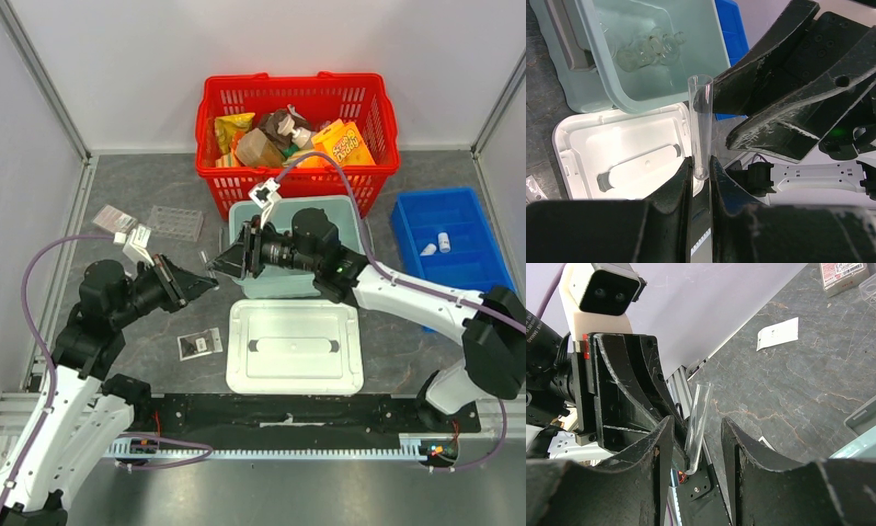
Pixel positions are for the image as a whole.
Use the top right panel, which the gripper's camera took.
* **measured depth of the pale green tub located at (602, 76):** 207 mm.
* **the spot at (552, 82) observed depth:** 295 mm.
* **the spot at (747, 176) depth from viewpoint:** 592 mm.
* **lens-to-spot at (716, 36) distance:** 426 mm.
